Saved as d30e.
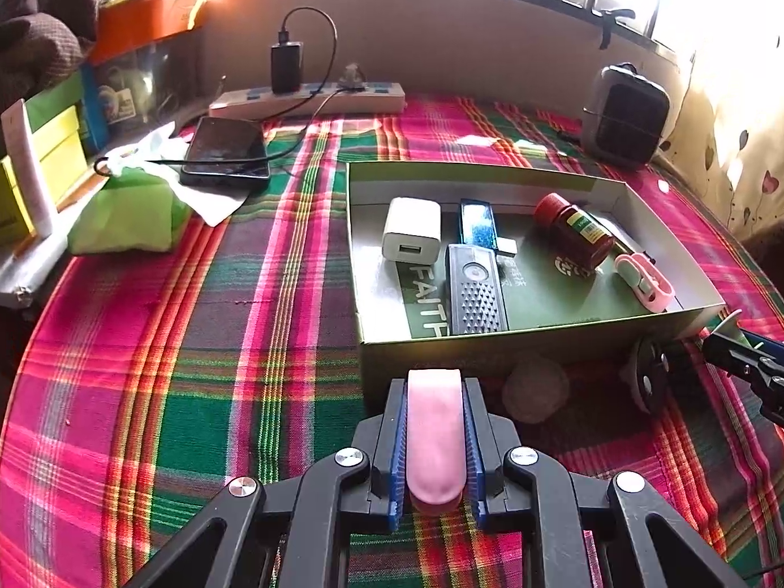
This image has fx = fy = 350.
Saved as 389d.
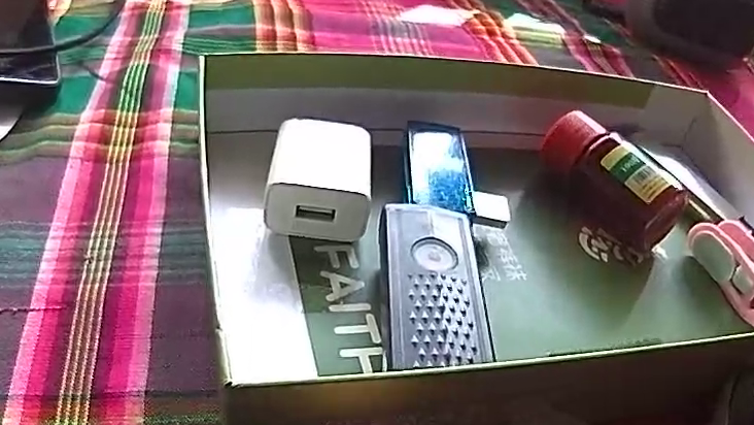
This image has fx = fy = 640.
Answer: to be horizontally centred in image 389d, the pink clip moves left.
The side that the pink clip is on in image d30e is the right.
